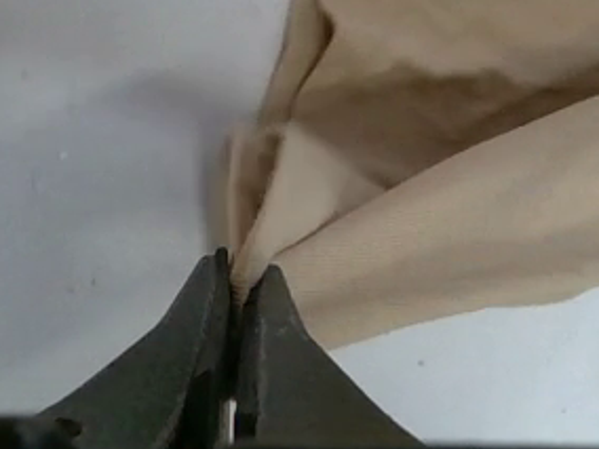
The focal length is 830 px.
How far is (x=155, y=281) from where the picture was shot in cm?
26.9

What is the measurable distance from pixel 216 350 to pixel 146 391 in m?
0.016

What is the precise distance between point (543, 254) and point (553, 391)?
0.381ft

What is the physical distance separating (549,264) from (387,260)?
0.093 metres

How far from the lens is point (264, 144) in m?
0.272

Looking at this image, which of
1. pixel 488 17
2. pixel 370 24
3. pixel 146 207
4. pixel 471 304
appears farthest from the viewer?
pixel 471 304

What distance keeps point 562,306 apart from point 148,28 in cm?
26.4

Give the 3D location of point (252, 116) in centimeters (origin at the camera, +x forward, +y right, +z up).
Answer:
(26.9, -1.6, 3.5)

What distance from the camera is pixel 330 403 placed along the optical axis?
85 mm

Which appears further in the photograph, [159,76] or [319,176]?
[319,176]

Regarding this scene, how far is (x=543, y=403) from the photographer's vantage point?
0.433m

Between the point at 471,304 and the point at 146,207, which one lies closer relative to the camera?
the point at 146,207

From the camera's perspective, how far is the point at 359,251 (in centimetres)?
29.2

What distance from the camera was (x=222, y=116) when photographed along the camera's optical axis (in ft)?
0.860

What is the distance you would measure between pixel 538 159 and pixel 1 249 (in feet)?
0.659

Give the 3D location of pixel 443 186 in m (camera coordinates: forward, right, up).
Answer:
(0.301, 0.052, 0.014)

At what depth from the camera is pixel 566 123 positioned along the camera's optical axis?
33.2 cm

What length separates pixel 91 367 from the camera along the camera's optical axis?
0.870ft

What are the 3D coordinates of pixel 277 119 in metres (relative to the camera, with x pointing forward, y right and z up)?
(0.275, -0.008, 0.036)

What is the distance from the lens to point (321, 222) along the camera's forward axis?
28.4 cm

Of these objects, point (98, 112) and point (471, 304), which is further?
point (471, 304)

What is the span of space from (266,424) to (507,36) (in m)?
0.277

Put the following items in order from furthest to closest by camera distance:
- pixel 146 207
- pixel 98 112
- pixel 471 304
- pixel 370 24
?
pixel 471 304, pixel 370 24, pixel 146 207, pixel 98 112
